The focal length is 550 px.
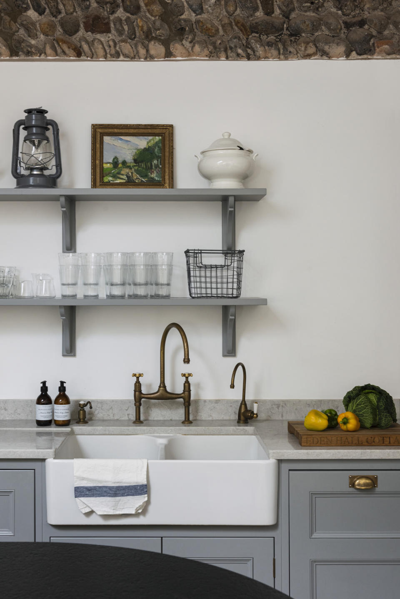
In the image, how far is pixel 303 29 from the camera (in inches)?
95.6

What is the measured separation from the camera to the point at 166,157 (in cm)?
240

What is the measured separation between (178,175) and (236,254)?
46 centimetres

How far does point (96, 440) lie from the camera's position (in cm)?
223

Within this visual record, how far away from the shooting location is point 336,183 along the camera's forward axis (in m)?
2.44

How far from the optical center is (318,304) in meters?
2.44

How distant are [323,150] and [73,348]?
141cm

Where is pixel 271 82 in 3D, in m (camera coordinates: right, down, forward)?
(0.32, -0.97, 2.43)

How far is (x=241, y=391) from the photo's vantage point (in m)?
2.44

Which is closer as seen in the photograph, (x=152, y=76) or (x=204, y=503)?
(x=204, y=503)

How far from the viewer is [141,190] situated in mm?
2197

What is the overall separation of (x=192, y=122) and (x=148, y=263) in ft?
2.31

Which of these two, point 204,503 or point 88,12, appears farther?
point 88,12

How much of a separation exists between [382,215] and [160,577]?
2.13 metres

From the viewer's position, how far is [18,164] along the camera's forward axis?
7.86 feet

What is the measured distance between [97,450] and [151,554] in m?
1.60

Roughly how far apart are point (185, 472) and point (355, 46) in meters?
1.96

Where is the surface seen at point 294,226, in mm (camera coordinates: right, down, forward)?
(421, -326, 2439)

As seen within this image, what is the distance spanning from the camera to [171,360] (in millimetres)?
2430

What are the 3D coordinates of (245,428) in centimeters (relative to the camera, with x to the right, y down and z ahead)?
(19, 54, 227)

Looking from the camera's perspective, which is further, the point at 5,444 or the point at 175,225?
the point at 175,225
